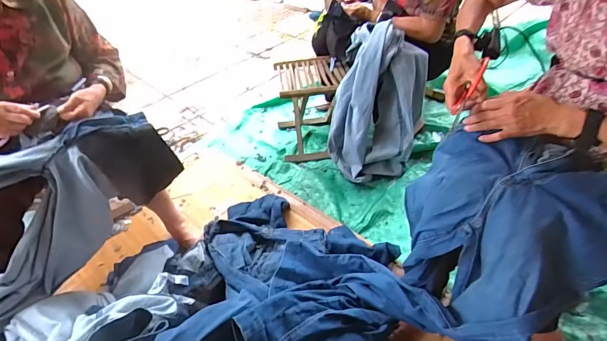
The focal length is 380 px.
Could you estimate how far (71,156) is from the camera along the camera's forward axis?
2.802ft

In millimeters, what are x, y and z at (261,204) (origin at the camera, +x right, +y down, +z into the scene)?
(-132, 109, 1197)

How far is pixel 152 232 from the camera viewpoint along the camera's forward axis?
3.874 ft

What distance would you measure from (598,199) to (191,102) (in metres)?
1.54

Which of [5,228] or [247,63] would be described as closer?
[5,228]

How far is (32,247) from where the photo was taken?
846 mm

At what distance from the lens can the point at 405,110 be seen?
3.748ft

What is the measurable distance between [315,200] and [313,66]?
46.0 cm

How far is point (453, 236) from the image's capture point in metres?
0.67

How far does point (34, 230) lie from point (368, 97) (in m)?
0.91

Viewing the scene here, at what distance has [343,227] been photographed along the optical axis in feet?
3.64

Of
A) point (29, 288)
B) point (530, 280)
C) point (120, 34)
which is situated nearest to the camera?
point (530, 280)

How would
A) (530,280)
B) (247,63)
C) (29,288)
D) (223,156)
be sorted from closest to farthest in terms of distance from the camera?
(530,280) → (29,288) → (223,156) → (247,63)

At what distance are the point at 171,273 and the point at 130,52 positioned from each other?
1.67m

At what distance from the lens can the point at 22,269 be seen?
839 millimetres

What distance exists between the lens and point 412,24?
3.857 ft

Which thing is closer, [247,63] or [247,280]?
[247,280]

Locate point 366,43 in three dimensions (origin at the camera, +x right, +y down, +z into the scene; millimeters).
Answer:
(186, -373, 1114)

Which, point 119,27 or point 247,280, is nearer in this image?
point 247,280

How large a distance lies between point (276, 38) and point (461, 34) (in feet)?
4.87

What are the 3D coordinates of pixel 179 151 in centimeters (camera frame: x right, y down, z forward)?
(-48.1, -7.5, 146.7)

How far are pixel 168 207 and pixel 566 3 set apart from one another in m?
1.03

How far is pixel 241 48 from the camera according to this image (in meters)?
2.08
